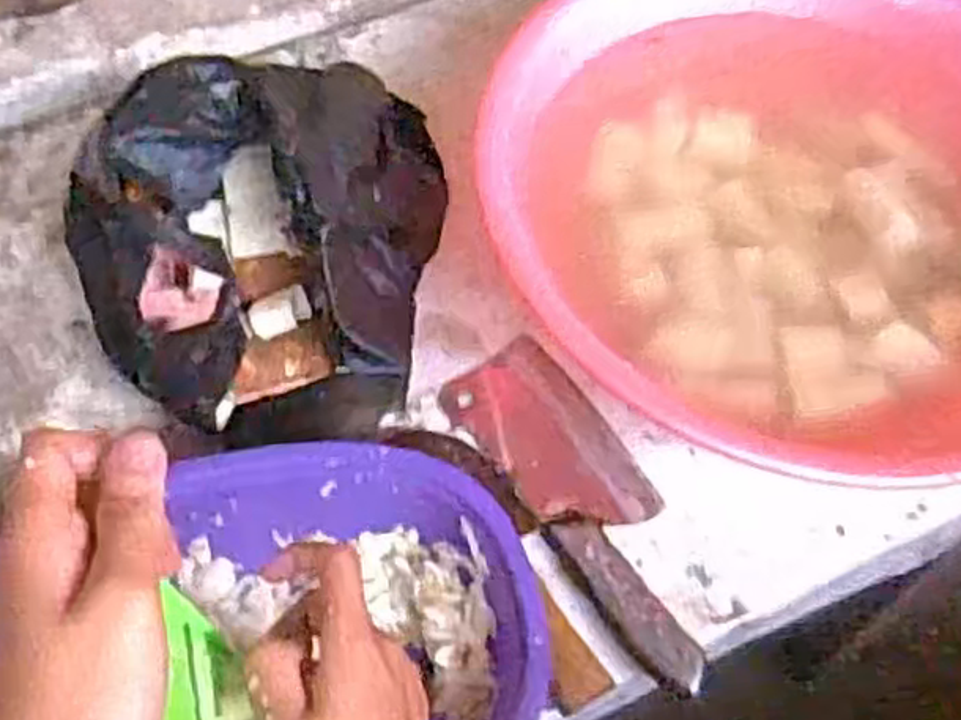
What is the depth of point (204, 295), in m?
0.609
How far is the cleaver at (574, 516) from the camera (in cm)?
66.3
